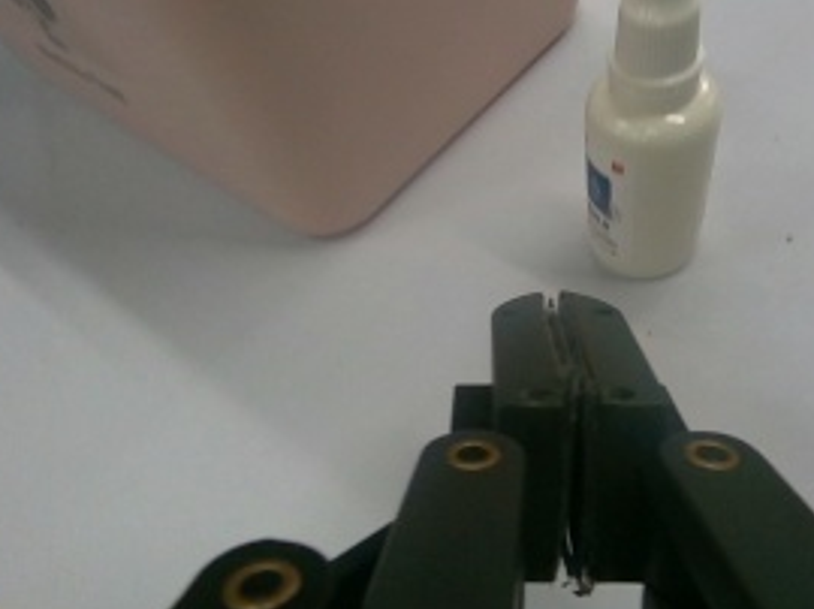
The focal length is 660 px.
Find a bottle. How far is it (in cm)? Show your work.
Position in the image: (649, 146)
Opposite edges: (586, 114), (722, 114)
Size in pixels = 722 - 586 = 136 px
Actual size ≈ 3.0 cm
Depth = focal length * actual size / size in pixels = 660 * 3.0 / 136 = 14.6 cm
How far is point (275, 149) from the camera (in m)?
0.17
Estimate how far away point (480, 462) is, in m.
0.07
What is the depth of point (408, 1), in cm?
17.6
